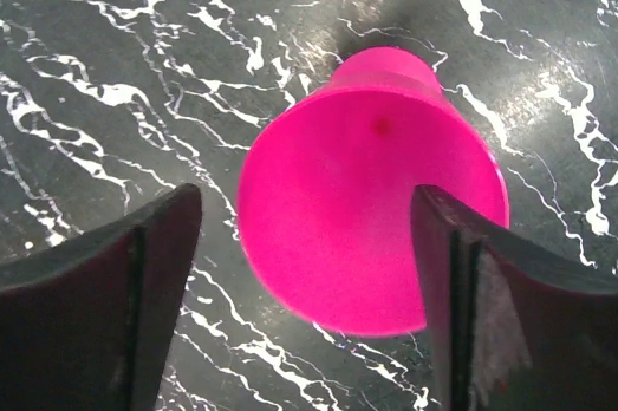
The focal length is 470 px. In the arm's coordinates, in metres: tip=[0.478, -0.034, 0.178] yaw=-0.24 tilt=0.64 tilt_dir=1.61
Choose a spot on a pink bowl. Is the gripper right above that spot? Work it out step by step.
Pink bowl: pixel (320, 217)
Spot straight below the gripper: (360, 101)
Error right in the picture: about -0.002 m
Error up in the picture: about -0.023 m
Picture right, in the arm's axes = (cos(yaw), sin(yaw)) = (cos(-0.24), sin(-0.24)) = (0.971, -0.238)
Picture up, in the arm's axes = (-sin(yaw), cos(yaw)) = (0.238, 0.971)
Move = error right * picture right + error up * picture up = -0.002 * (0.971, -0.238) + (-0.023) * (0.238, 0.971) = (-0.007, -0.022) m
New position = tip + move = (0.478, -0.034) + (-0.007, -0.022) = (0.471, -0.056) m
Length of the move = sqrt((-0.007)^2 + (-0.022)^2) = 0.023 m
Lined up (within 0.02 m)? 0.023 >= 0.02, so no
